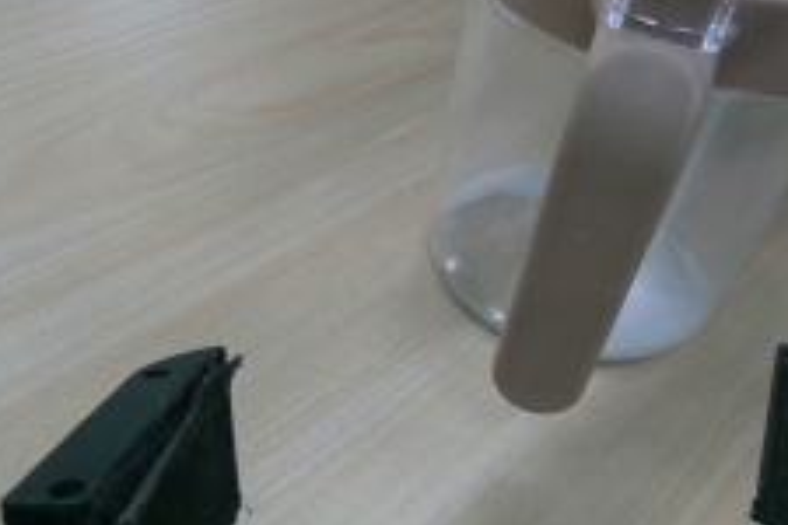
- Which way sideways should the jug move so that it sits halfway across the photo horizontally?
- Left
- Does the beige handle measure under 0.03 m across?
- Yes
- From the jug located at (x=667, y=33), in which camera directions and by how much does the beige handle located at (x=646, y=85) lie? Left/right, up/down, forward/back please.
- Left: 0.003 m; down: 0.008 m; back: 0.002 m
